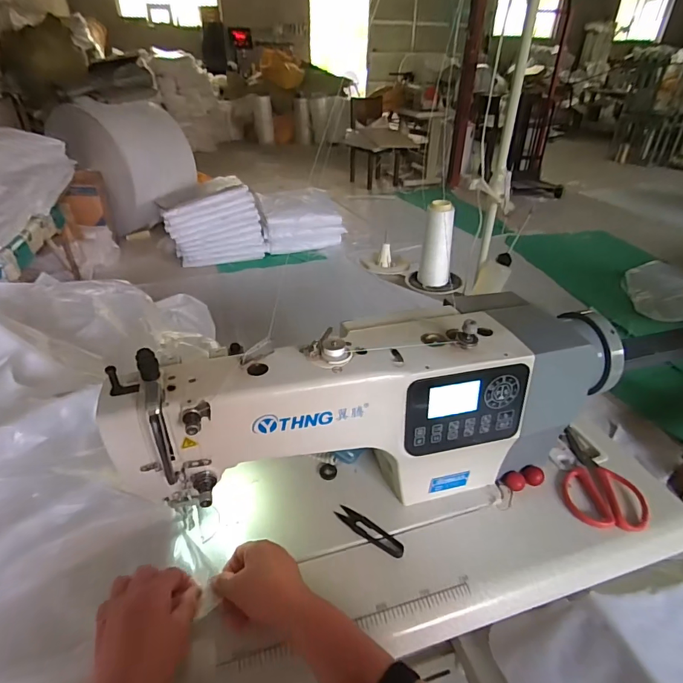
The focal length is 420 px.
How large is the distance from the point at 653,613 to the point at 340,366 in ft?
2.160

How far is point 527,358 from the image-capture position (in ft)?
1.598

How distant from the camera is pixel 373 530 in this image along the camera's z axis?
539 millimetres

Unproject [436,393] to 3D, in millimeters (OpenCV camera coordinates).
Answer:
(104, 57, 467)

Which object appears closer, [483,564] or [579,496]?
[483,564]

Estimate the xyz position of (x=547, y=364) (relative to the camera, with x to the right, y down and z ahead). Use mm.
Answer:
(271, 31, 559)

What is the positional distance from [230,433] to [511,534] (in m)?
0.381

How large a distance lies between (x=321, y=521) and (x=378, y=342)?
0.835 feet

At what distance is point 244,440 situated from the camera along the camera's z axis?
44.1 cm

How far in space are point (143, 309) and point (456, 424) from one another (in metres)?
1.228

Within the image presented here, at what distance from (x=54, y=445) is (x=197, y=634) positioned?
0.310m

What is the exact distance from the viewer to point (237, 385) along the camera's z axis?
42.2cm

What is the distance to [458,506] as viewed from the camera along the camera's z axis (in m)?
0.589

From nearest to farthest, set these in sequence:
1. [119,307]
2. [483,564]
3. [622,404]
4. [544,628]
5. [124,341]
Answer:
1. [483,564]
2. [544,628]
3. [124,341]
4. [119,307]
5. [622,404]

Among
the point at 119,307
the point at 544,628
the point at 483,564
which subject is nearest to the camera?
the point at 483,564

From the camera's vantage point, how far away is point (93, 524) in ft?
1.667

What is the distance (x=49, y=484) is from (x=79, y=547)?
81mm

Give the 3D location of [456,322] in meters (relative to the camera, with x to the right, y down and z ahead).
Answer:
(0.143, -0.024, 0.527)

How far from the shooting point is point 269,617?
1.297 feet

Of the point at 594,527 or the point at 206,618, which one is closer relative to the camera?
the point at 206,618

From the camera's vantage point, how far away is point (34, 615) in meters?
0.459

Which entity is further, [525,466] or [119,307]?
[119,307]

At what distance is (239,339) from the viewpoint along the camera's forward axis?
233.1 cm
